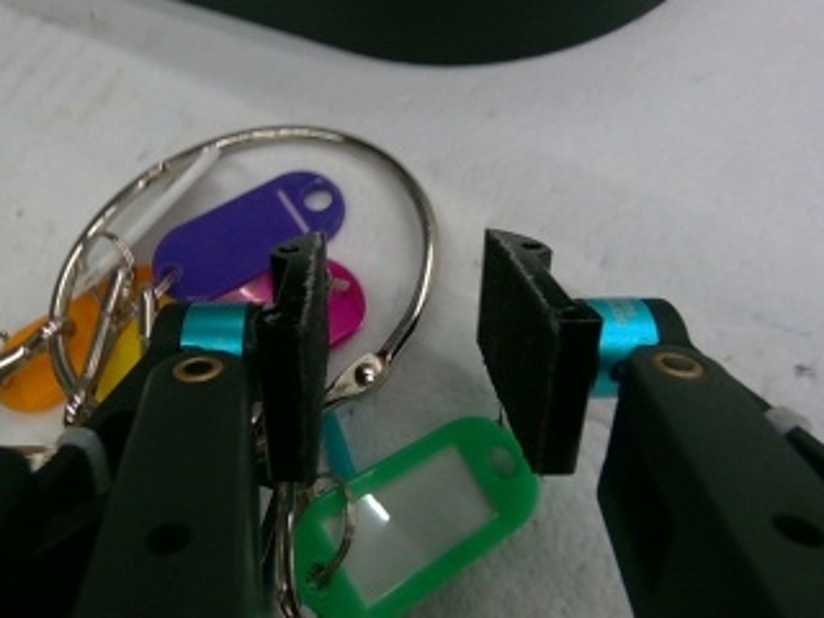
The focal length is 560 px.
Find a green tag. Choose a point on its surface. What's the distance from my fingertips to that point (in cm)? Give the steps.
Where the fingertips would meet: pixel (404, 341), depth: about 11.2 cm
Green tag: pixel (449, 495), depth: about 10.1 cm
Forward = object depth - fingertip depth = 10.1 - 11.2 = -1.1 cm
Right of the fingertips: about 0.7 cm
Down from the fingertips: about 2.7 cm
Straight-line distance = sqrt(forward^2 + right^2 + down^2) = sqrt((-1.1)^2 + 0.7^2 + 2.7^2) = 3.0 cm
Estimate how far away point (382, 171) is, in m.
0.139
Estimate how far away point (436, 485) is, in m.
0.101
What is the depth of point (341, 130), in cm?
14.7
